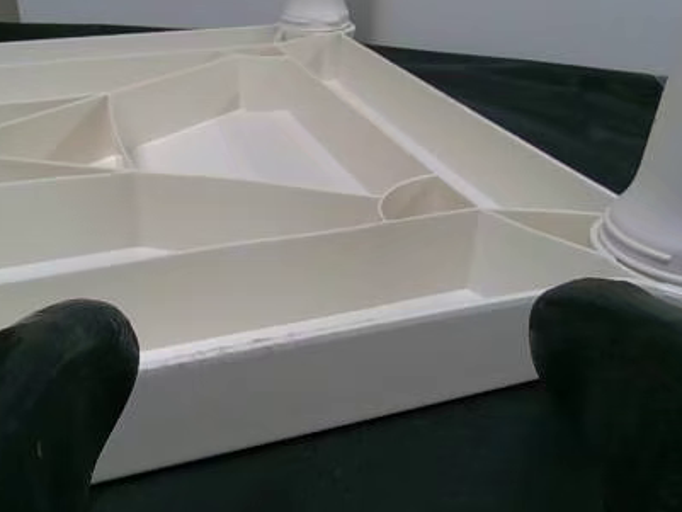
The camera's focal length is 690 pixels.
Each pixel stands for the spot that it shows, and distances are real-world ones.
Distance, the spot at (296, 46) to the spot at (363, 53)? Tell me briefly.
The distance is about 5 cm.
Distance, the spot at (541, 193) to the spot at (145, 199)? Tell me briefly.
The distance is about 14 cm.
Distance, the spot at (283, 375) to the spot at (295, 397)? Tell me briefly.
The distance is about 1 cm.
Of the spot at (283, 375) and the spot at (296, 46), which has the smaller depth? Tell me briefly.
The spot at (283, 375), it seems.
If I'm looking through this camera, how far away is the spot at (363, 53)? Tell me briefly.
The depth is 41 cm.
